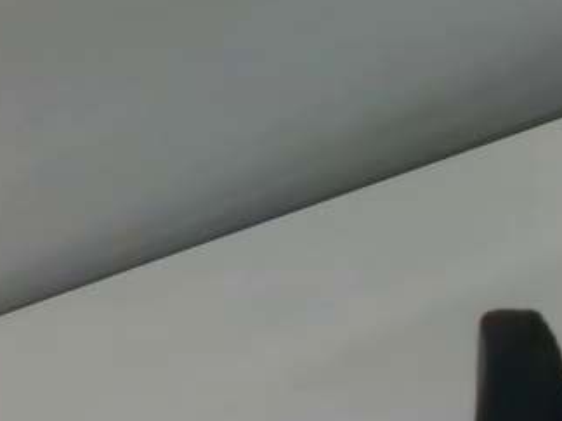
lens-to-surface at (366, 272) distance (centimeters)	53.3
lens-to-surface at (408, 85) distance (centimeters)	58.9
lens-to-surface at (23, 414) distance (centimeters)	54.0
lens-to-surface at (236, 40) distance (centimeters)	52.2
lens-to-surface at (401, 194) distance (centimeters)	55.9
